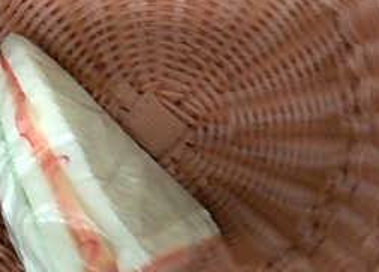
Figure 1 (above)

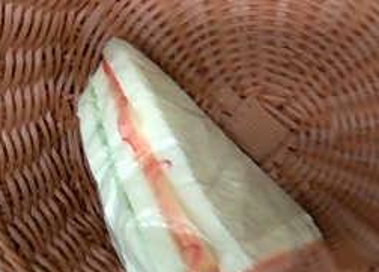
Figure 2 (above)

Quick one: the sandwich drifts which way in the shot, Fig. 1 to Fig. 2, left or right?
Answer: right
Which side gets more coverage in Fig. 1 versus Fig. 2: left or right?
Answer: right
